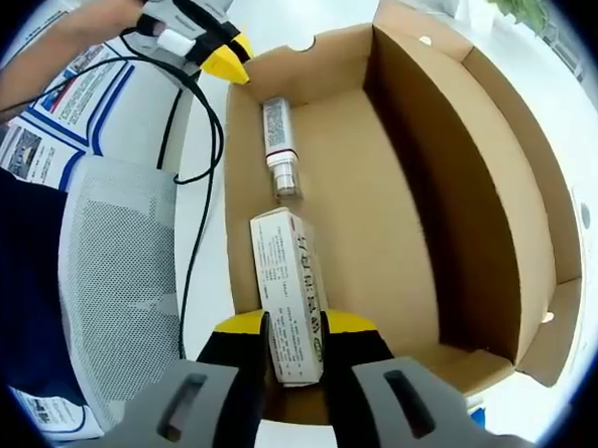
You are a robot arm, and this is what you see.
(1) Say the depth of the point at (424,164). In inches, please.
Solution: approx. 6.0in
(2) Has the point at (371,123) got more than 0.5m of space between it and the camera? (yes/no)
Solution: no
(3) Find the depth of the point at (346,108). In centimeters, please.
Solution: approx. 20.8cm
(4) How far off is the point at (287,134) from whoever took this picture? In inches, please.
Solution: approx. 7.6in
